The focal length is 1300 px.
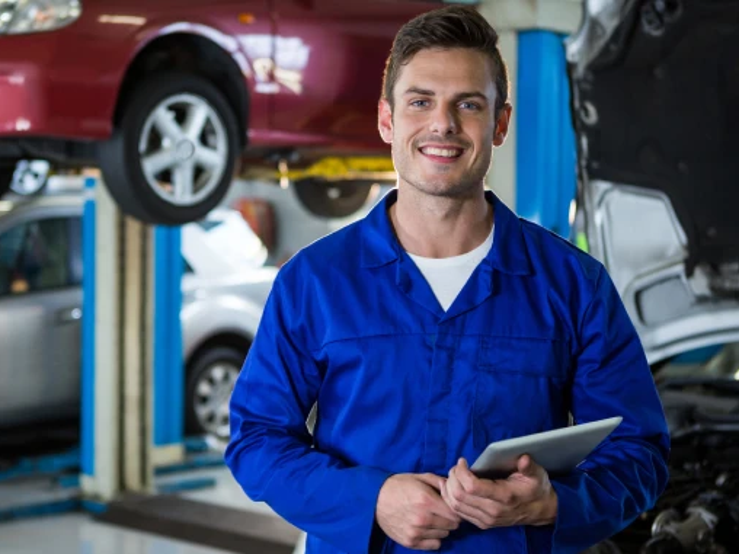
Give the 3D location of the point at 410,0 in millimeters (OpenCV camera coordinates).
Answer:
(156, -1042, 4924)

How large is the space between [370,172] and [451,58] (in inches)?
157

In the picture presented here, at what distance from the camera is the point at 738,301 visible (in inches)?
114

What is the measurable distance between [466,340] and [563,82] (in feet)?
8.88

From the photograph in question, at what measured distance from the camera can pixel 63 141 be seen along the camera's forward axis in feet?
14.1

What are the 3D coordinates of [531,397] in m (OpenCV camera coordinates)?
(0.19, 0.15, 1.58)

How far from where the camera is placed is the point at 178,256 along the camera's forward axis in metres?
6.20

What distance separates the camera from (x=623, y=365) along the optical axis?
1607 millimetres

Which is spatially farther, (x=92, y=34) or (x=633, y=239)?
(x=92, y=34)

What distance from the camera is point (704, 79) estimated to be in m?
2.77

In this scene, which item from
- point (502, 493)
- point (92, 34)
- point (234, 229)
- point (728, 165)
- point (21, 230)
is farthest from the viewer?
point (234, 229)

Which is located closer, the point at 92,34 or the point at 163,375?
the point at 92,34

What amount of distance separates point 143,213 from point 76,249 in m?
2.37

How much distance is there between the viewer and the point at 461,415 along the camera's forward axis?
1566 millimetres

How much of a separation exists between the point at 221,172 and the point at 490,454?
3.05 meters

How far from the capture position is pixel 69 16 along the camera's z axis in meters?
4.01

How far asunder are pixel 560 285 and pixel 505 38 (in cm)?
262

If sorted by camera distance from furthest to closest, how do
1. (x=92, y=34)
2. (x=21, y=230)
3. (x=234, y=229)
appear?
(x=234, y=229) > (x=21, y=230) > (x=92, y=34)

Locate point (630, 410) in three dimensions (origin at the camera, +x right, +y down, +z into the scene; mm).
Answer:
(317, 163, 1600)

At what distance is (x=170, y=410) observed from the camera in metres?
6.37

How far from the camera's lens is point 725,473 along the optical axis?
9.96 feet

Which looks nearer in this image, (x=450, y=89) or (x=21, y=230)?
(x=450, y=89)

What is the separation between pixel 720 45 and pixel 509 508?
155 centimetres
